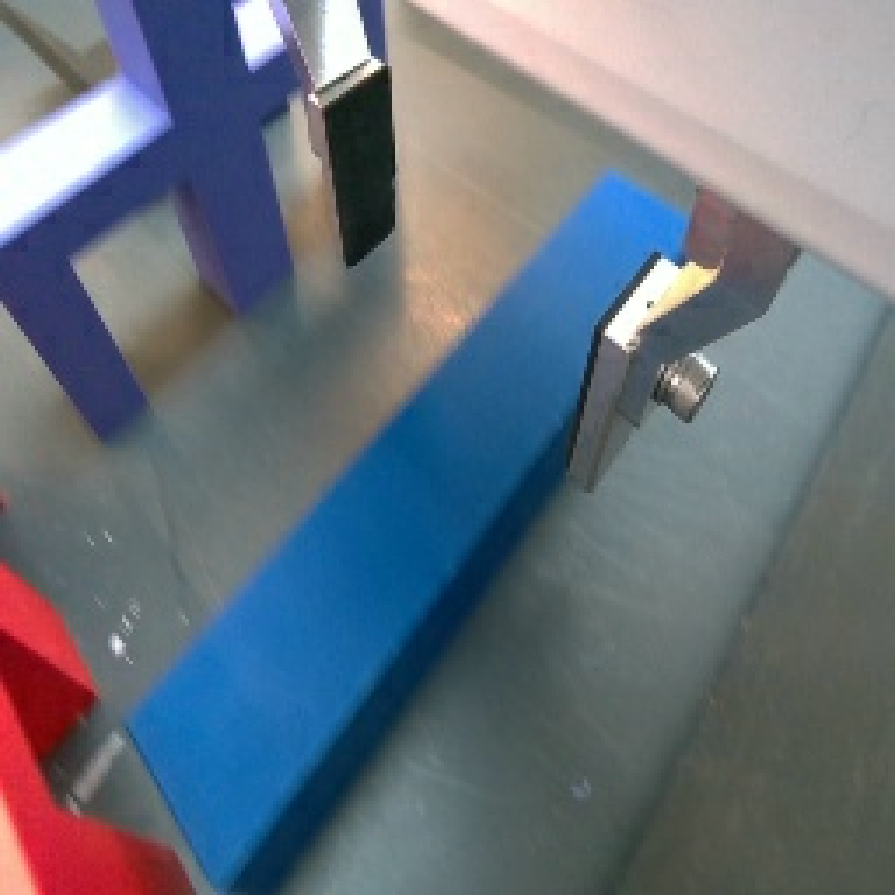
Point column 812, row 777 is 0.031 m above the tabletop.
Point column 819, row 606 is 0.022 m above the tabletop.
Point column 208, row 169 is 0.050 m above the tabletop.
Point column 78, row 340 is 0.033 m above the tabletop.
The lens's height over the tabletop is 0.160 m.
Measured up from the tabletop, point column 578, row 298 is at 0.036 m.
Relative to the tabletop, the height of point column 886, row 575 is 0.031 m.
